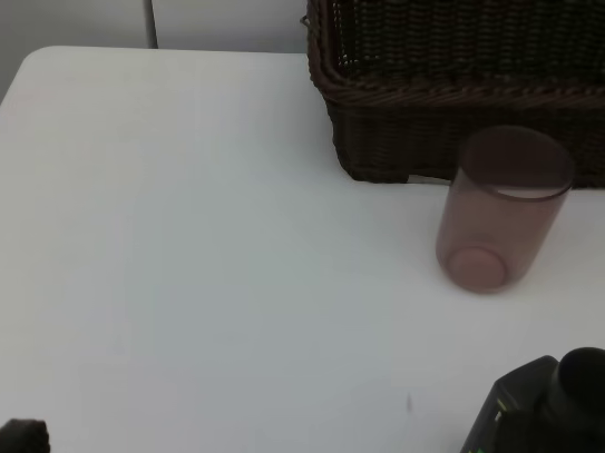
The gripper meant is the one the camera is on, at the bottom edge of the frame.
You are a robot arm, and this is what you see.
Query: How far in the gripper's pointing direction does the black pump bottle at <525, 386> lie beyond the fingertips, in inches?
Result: 6.0 inches more.
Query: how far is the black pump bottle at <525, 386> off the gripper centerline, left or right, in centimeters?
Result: Roughly 11.7 centimeters to the right.
